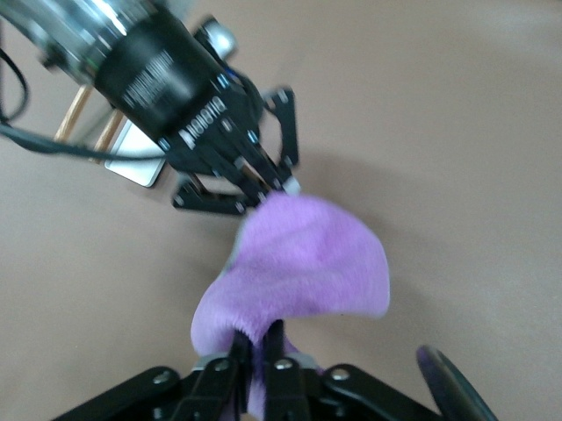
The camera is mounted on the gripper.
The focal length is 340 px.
Any cloth in view?
Yes

